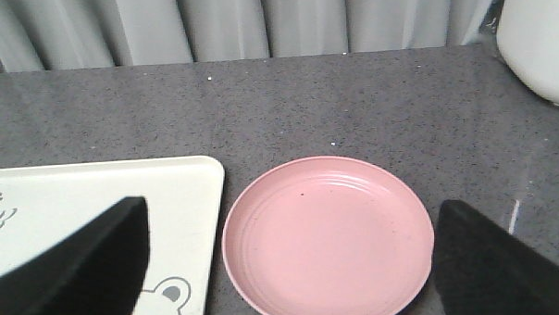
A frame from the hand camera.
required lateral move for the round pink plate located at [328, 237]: Right
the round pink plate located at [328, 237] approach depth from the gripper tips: 28.6 centimeters
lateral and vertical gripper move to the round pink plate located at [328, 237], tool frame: Right: 3.6 centimeters; down: 20.7 centimeters
